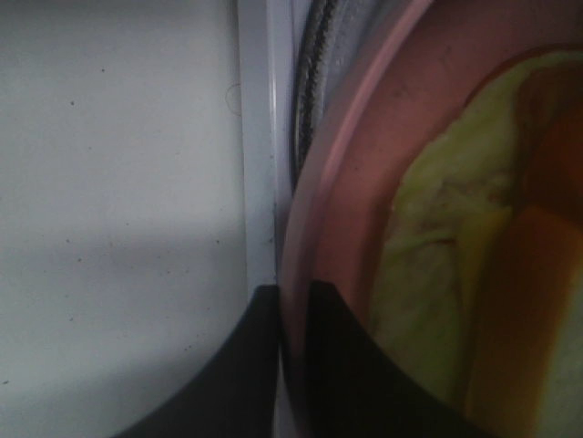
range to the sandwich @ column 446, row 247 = 14cm
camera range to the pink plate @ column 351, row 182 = 13cm
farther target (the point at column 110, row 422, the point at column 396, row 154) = the point at column 110, row 422
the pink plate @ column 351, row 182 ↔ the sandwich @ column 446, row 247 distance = 4cm
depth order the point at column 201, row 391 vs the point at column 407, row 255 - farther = the point at column 407, row 255
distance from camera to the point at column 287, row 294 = 11cm
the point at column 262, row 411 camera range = 7cm
